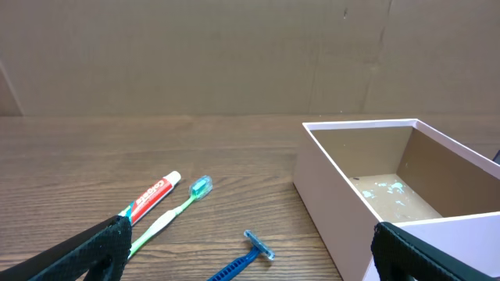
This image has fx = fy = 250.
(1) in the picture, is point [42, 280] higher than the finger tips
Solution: No.
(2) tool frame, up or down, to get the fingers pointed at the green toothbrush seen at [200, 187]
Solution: Shift down.
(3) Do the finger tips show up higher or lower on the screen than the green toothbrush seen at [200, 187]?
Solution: In the image, the finger tips appear lower than the green toothbrush seen at [200, 187].
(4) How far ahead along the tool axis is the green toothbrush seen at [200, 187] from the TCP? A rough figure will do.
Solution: 8 inches or so.
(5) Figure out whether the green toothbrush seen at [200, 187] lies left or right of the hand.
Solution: Going by the photo, left.
